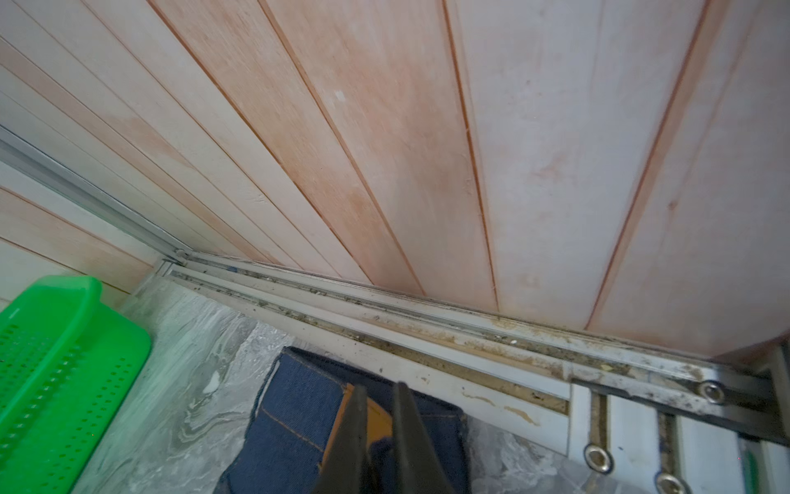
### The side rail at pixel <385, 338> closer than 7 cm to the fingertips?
no

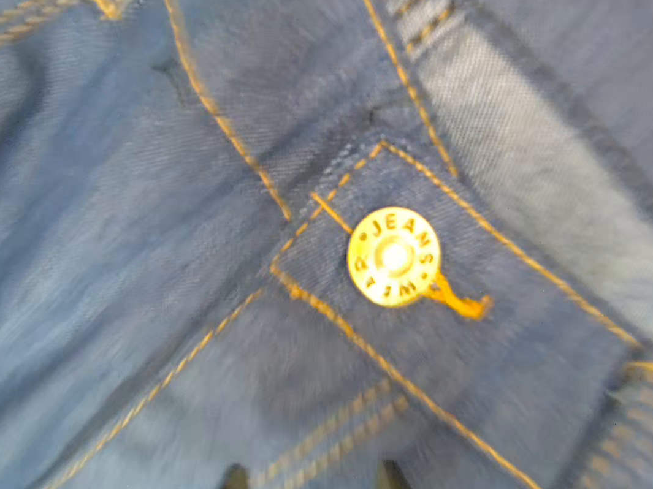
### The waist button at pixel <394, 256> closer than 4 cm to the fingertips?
no

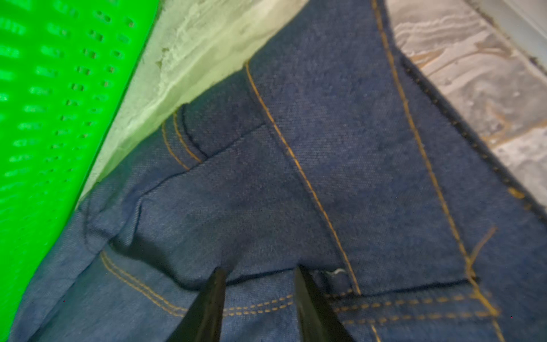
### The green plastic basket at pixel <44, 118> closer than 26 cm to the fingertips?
yes

